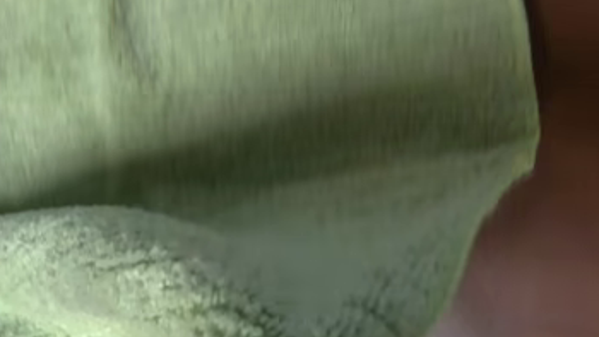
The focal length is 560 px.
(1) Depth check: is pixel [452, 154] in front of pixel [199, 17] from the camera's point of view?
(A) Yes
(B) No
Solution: A
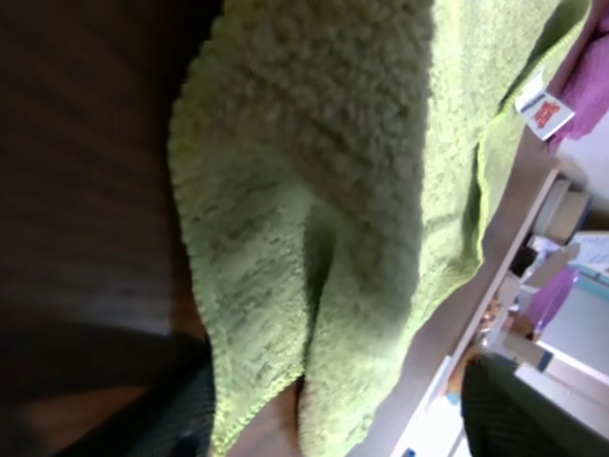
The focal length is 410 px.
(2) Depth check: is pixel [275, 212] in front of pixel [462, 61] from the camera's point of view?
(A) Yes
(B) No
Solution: A
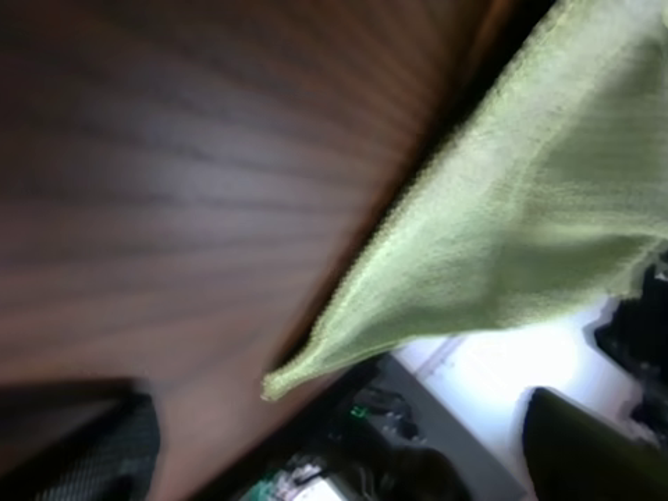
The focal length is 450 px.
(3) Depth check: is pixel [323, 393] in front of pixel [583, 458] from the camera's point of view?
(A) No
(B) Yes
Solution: A
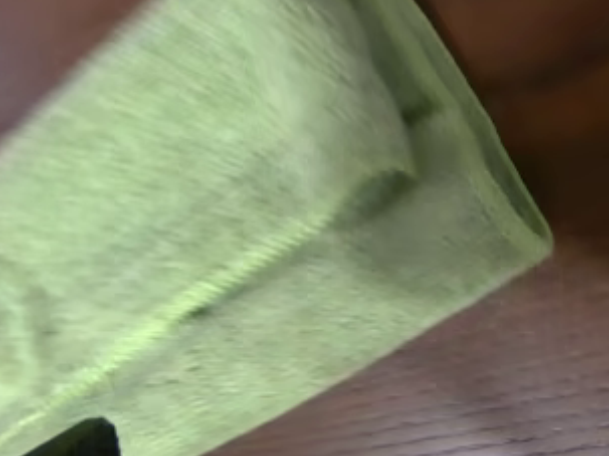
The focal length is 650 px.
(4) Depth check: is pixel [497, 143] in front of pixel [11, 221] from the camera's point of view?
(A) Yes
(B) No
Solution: A
